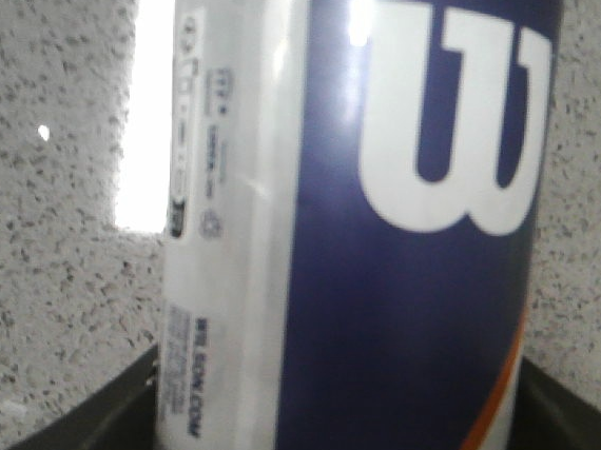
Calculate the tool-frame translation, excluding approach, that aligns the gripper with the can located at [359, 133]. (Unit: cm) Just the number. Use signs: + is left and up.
(-0.1, 5.9)
